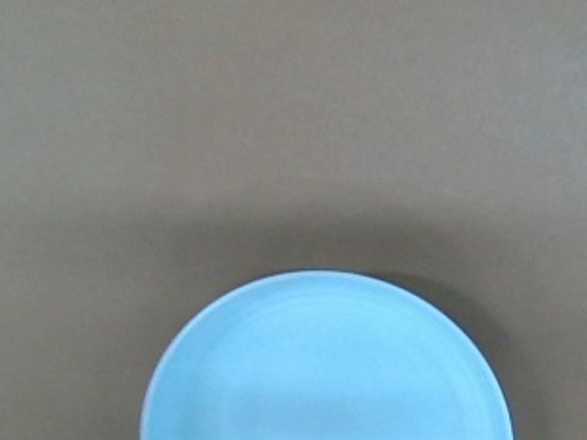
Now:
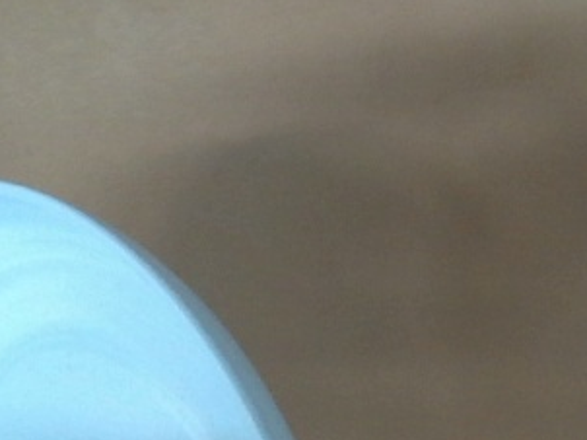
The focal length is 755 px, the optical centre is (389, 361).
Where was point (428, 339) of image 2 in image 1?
[139, 334]
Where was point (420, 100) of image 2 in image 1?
[157, 121]
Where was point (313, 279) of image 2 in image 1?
[41, 266]
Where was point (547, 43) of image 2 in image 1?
[263, 94]
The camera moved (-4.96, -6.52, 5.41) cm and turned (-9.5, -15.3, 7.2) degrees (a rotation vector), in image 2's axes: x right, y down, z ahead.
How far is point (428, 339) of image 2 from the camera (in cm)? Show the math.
In image 1: (139, 334)
Lens distortion: small
Corrected for the turn = (139, 334) rotated by (9.5, 15.3, -7.2) degrees = (338, 229)
Disparity in y = 229 - 339 = -110 px
Pixels from centre = 229 - 361 = -132 px
Depth = (focal length * move down - pixels from centre * move ahead) / disparity = (755 * (-6.52) - (-132) * 5.41) / (-110) = (-4922.6 - (-714.12)) / (-110) = -4208.48 / (-110) = 38.3 cm
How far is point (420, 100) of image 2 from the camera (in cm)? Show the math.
In image 1: (157, 121)
Lens distortion: small
Corrected for the turn = (157, 121) rotated by (9.5, 15.3, -7.2) degrees = (321, 10)
Disparity in x = 321 - 420 = -99 px
Pixels from centre = 321 - 389 = -68 px
Depth = (focal length * move right - pixels from centre * move ahead) / disparity = (755 * (-4.96) - (-68) * 5.41) / (-99) = (-3744.8 - (-367.88)) / (-99) = -3376.92 / (-99) = 34.1 cm
